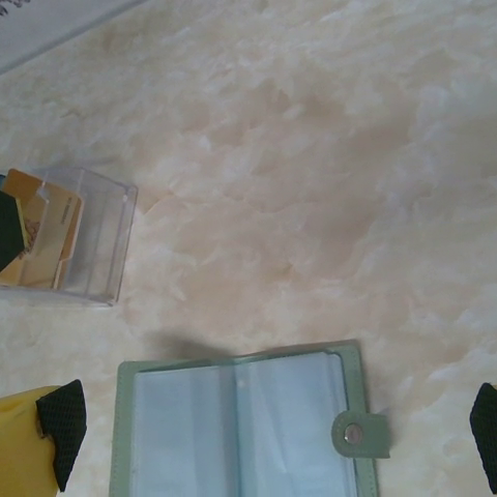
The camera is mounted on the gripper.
**Calculate the end-effector-frame translation, excluding approach, that aligns the gripper with the sage-green card holder at pixel [242, 425]. Give it in centimeters. Just the number. Count right and up as positive.**
-1.9, -13.4

**7 cm forward along the gripper axis — would that still leave it short of the sage-green card holder at pixel [242, 425]? Yes or no?**
yes

